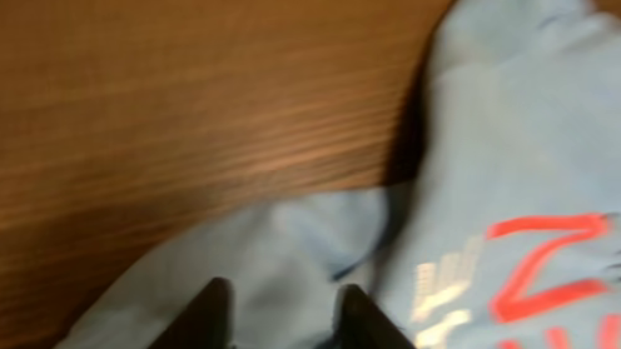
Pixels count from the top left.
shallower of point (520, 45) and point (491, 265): point (491, 265)
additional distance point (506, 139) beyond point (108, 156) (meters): 0.029
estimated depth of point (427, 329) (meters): 0.155
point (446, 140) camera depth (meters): 0.167
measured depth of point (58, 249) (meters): 0.141
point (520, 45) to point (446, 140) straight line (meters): 0.071
